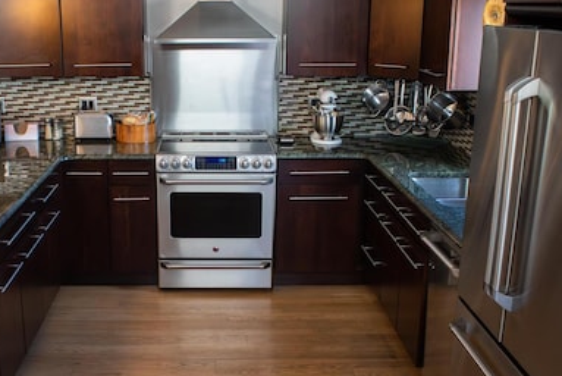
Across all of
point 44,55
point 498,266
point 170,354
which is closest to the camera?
point 498,266

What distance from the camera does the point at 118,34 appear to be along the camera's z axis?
4.52 meters

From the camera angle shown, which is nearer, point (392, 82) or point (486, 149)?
point (486, 149)

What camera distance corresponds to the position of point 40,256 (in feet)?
12.7

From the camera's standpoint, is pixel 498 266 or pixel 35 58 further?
pixel 35 58

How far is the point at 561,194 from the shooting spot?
75.2 inches

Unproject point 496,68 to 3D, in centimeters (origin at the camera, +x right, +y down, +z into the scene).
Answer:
(67, -38, 235)

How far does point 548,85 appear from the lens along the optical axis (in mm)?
1983

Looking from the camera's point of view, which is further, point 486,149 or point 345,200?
point 345,200

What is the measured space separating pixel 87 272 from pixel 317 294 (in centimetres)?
151

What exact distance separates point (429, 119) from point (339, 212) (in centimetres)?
79

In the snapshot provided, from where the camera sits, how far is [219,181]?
4.47 metres

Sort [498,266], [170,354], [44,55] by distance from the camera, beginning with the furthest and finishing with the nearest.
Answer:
[44,55] > [170,354] > [498,266]

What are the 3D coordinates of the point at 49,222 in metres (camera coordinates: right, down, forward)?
(-1.34, 0.20, 4.05)

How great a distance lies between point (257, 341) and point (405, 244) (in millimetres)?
967

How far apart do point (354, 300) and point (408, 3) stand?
1.82 meters

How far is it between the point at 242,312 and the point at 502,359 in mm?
2269

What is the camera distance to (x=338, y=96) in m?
5.07

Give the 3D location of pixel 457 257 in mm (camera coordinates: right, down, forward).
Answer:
(720, 288, 3038)

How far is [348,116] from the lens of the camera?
16.7 ft

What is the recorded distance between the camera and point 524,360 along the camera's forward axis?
7.02 feet

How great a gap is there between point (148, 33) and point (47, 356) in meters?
2.30

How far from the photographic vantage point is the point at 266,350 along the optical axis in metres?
3.86
